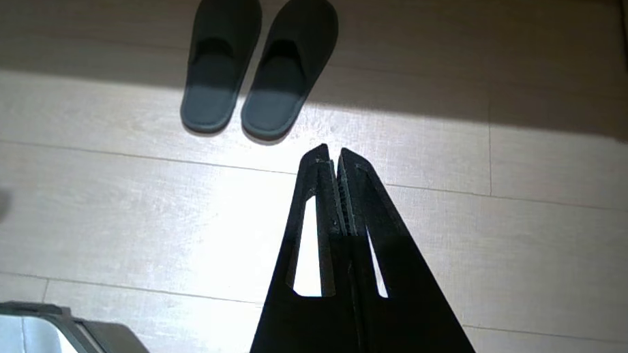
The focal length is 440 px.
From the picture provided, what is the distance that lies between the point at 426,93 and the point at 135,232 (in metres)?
0.506

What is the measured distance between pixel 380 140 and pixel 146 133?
14.47 inches

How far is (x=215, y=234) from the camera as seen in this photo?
641mm

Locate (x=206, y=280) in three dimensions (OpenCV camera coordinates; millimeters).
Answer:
(-154, 148, 621)

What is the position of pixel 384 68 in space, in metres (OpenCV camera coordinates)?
(0.116, -0.180, 0.736)

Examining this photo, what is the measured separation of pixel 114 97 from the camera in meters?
0.693

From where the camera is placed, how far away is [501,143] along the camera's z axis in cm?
71.0

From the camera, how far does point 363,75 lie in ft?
2.395

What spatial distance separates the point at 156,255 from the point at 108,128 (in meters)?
0.219

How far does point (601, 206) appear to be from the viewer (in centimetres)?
68.9

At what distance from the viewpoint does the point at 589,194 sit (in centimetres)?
69.3

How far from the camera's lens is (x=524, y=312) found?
636 mm

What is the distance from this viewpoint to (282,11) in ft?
2.413

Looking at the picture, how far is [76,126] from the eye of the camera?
26.61 inches

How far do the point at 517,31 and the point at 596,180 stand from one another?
0.285 metres

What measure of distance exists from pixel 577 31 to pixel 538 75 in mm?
122

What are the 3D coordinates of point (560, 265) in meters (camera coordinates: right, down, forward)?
(0.365, 0.132, 0.659)

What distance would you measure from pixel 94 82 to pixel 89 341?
1.499 ft
